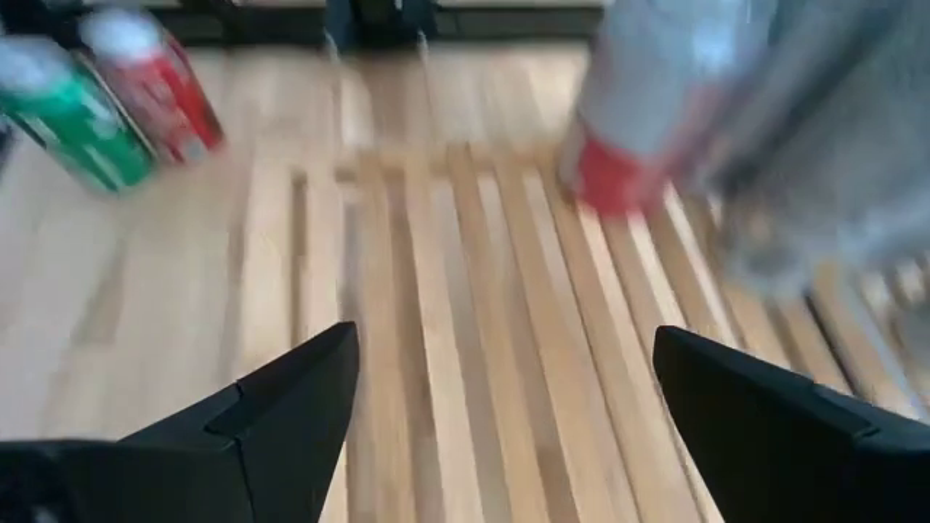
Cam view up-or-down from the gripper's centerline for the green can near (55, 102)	Up
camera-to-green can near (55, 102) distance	35.1 centimeters
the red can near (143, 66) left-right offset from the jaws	Left: 27.5 centimeters
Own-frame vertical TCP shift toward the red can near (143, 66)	Up
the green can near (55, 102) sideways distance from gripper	Left: 32.6 centimeters
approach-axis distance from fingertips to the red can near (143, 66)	30.6 centimeters
